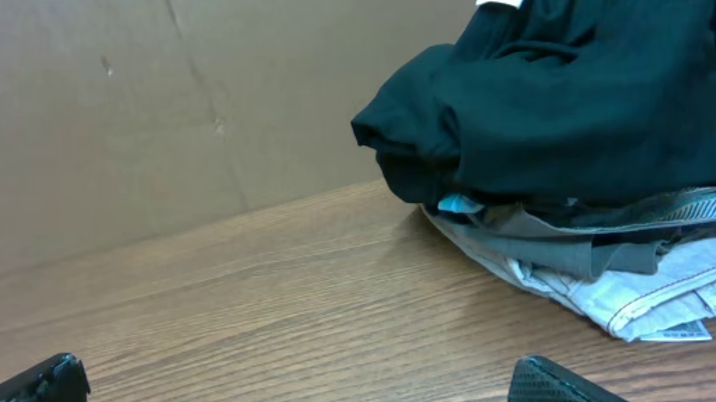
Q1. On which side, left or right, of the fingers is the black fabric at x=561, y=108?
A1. The side of the gripper that the black fabric at x=561, y=108 is on is the right.

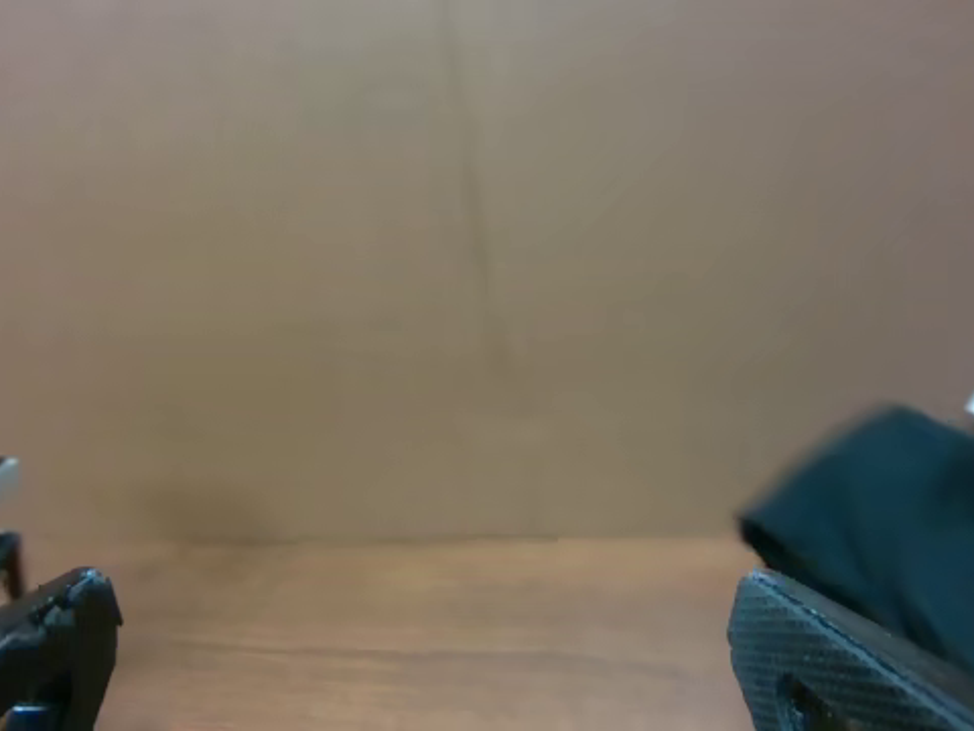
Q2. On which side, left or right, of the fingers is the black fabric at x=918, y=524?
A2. The side of the gripper that the black fabric at x=918, y=524 is on is the right.

